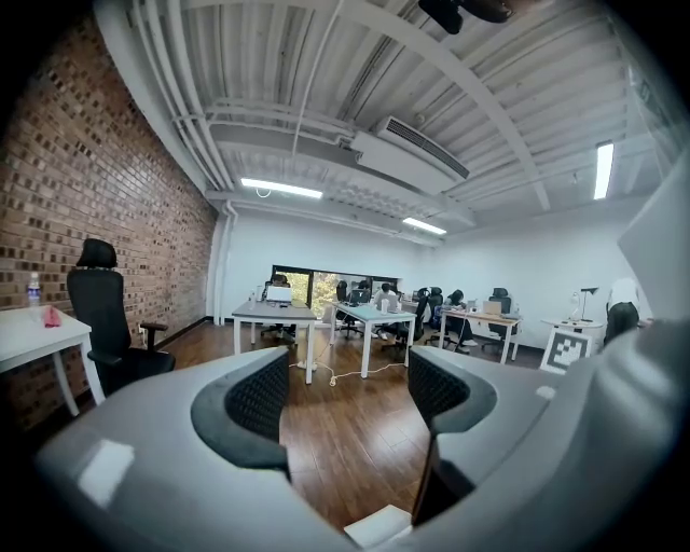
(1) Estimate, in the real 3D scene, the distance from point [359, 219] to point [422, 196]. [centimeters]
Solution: 134.8 cm
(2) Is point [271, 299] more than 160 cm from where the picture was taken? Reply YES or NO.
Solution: YES
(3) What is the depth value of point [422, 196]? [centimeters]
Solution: 236.1 cm
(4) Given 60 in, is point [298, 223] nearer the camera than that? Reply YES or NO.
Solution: NO
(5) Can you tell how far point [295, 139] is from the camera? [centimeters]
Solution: 138.2 cm
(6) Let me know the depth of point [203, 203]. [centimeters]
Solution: 213.7 cm
